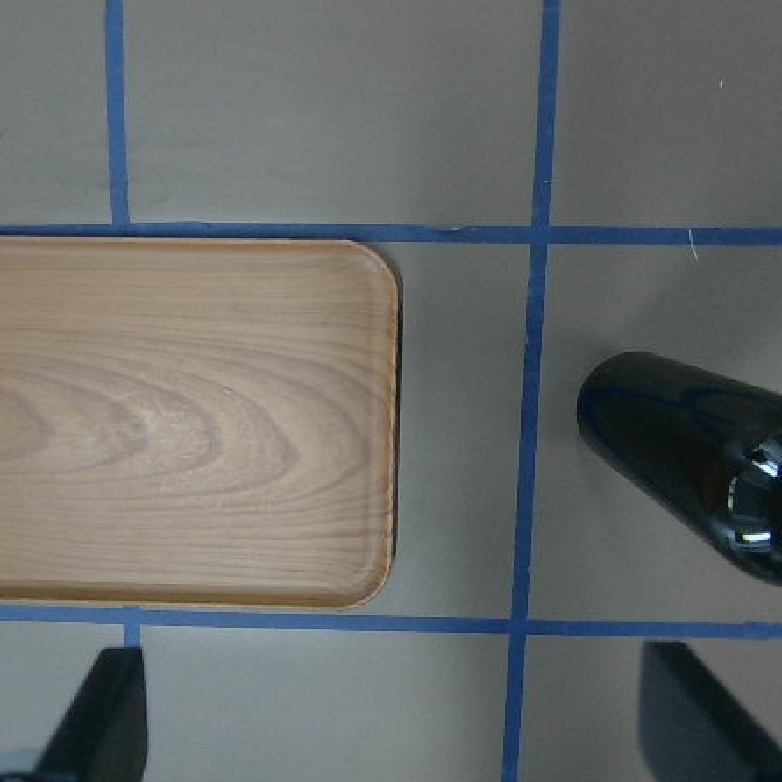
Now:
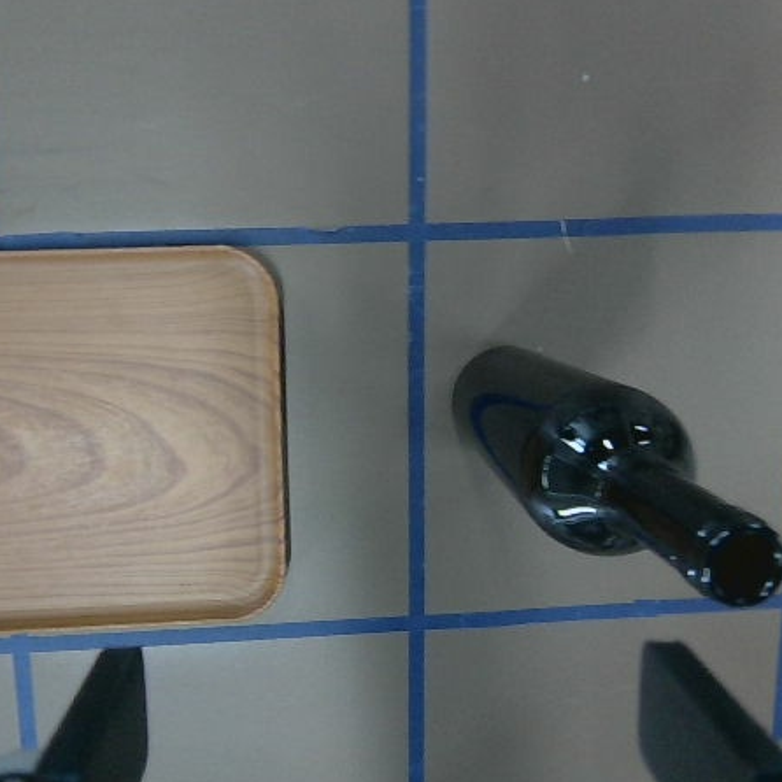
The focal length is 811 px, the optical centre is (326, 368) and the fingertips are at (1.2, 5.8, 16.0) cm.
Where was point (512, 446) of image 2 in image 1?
[671, 461]
